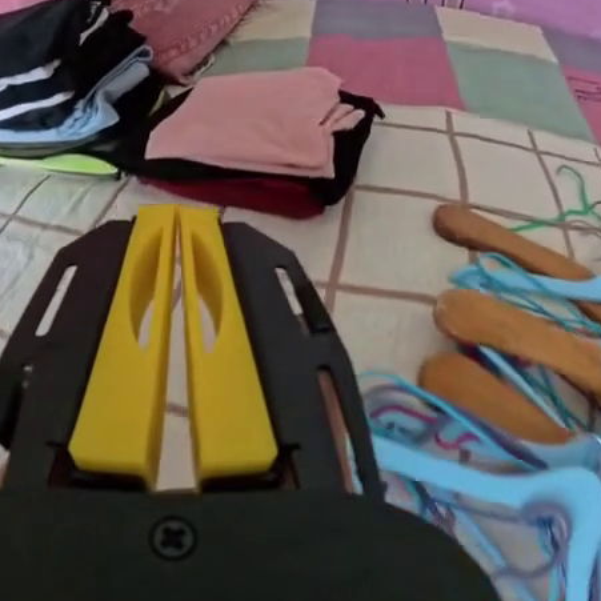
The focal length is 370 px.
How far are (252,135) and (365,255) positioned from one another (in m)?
0.231

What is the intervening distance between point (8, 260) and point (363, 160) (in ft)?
1.866

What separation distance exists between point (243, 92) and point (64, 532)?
65.3cm

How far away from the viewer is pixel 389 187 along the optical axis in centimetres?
54.5

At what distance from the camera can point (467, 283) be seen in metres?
0.460

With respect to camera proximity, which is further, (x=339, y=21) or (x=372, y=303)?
(x=339, y=21)

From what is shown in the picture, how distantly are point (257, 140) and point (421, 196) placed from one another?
0.251 metres

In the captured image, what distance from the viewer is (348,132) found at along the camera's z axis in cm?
54.7

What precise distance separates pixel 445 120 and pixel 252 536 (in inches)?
29.65

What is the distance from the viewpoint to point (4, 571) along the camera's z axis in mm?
34

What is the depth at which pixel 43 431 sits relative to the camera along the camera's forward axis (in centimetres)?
5.5

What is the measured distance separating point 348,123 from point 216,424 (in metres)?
0.574

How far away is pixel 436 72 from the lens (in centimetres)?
74.8

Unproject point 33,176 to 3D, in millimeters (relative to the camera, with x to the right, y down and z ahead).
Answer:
(-465, -219, 521)

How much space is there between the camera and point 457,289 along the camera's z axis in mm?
430

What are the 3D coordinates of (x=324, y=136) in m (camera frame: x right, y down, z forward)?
(0.043, -0.229, 0.510)

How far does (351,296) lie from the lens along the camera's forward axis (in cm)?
44.9

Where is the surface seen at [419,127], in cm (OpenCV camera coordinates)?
(22.8, -29.7, 62.9)

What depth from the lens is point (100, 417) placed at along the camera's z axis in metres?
0.061

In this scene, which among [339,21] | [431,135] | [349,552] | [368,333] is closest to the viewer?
[349,552]

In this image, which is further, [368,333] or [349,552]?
[368,333]

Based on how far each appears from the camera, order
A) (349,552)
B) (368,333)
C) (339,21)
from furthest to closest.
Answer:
(339,21)
(368,333)
(349,552)

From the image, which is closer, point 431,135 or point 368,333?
point 368,333
